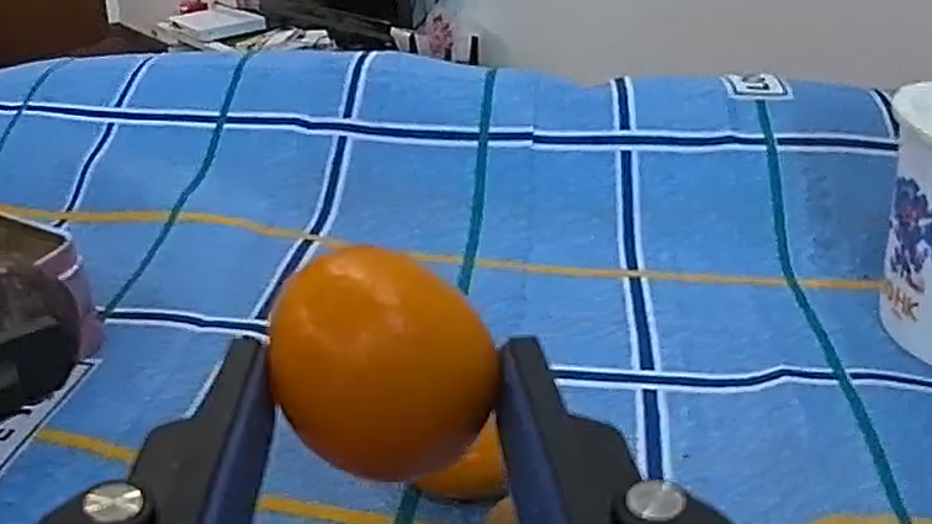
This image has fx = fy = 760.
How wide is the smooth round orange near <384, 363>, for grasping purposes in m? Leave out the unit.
0.036
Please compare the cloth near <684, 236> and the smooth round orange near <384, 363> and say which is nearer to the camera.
smooth round orange
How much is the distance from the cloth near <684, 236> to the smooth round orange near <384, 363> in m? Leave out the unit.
0.278
